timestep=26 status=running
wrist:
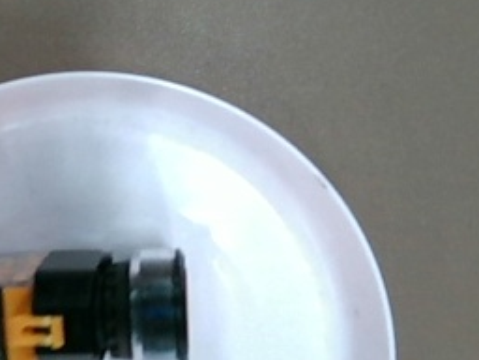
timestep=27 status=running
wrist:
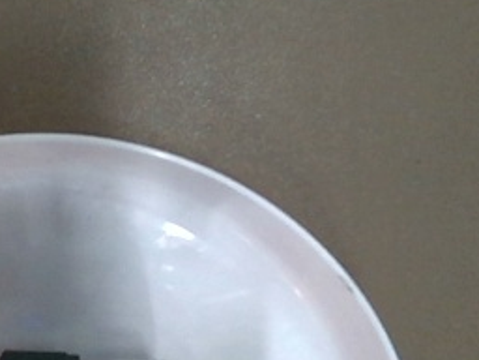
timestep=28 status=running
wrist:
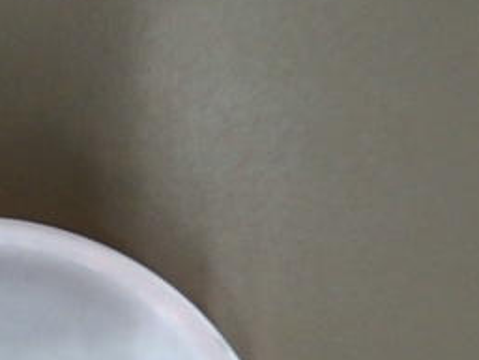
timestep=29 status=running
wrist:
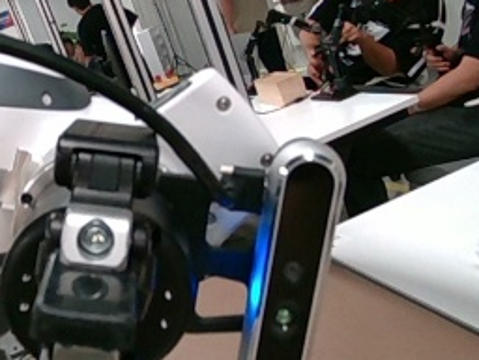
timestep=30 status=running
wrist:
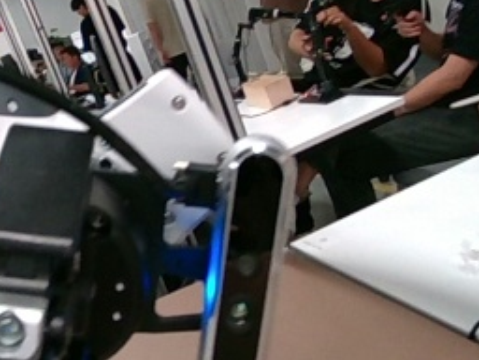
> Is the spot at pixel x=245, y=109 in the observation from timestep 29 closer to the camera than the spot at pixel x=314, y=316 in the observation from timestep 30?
Yes.
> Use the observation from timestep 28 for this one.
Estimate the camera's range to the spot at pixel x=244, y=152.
23.0 cm.
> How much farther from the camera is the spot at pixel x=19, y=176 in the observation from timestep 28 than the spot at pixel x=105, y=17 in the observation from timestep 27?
4.3 cm.
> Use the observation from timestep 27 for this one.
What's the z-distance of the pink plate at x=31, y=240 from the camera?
17.0 cm.
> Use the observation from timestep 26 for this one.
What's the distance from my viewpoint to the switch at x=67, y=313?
18.9 cm.
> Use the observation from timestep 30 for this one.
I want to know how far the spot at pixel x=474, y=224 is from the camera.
119.5 cm.
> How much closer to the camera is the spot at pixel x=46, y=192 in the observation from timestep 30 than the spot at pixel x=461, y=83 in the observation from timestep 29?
219.7 cm.
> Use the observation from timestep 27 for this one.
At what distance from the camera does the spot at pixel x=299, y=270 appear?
18.1 cm.
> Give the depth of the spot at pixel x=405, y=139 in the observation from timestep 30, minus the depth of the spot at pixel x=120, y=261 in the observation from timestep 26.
220.8 cm.
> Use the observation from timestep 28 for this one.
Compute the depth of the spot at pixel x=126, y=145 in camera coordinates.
22.2 cm.
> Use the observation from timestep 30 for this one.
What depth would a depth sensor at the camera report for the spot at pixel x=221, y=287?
21.7 cm.
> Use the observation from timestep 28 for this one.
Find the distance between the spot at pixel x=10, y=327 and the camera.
21.6 cm.
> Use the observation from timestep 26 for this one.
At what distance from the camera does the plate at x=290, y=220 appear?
22.9 cm.
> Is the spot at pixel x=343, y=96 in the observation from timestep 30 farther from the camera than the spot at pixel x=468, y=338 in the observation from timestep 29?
Yes.
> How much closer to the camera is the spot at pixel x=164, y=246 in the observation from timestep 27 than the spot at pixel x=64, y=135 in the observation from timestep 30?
4.2 cm.
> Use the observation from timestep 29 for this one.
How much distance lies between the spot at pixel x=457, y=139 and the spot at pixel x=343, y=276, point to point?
126.7 cm.
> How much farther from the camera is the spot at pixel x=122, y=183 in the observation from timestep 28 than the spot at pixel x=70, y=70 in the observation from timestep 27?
5.0 cm.
